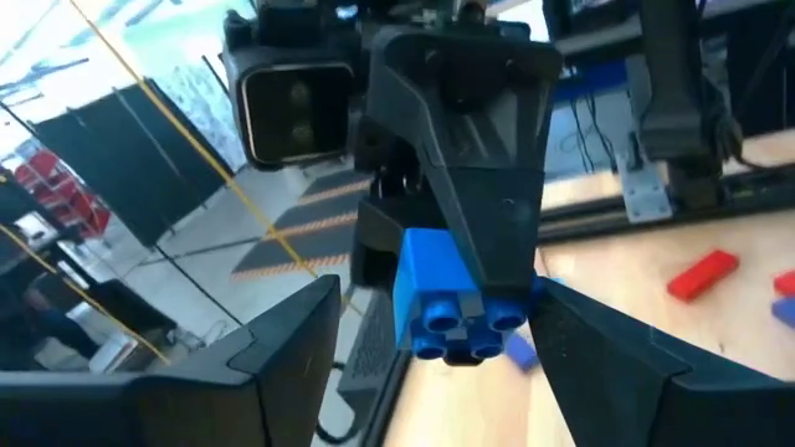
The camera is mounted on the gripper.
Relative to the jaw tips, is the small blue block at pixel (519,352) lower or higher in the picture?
lower

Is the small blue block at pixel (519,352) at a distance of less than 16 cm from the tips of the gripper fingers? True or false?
false

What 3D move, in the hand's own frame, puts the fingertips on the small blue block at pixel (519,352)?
right by 12.3 cm, down by 23.2 cm, forward by 28.2 cm

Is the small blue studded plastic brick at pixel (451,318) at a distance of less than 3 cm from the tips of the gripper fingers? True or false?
true

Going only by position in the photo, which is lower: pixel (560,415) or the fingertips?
pixel (560,415)

